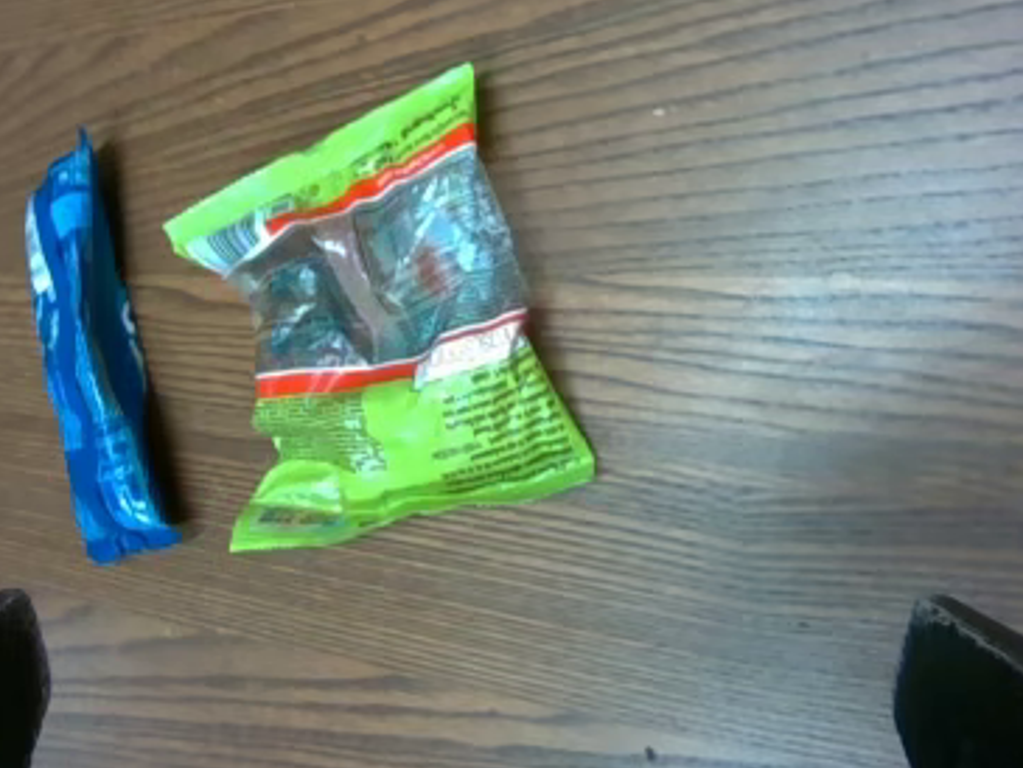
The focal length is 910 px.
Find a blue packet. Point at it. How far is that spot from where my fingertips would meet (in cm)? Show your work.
Where the fingertips would meet: pixel (463, 643), depth ≈ 9.5 cm
Blue packet: pixel (96, 379), depth ≈ 40.4 cm
Ahead = object depth − fingertip depth = 40.4 − 9.5 = 30.9 cm
Right of the fingertips ≈ -16.4 cm
Down from the fingertips ≈ -0.4 cm
Straight-line distance = √(ahead² + right² + down²) = √(30.9² + (-16.4)² + (-0.4)²) = 35.0 cm
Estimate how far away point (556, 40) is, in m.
0.349
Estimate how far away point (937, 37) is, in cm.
29.0
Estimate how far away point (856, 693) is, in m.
0.296
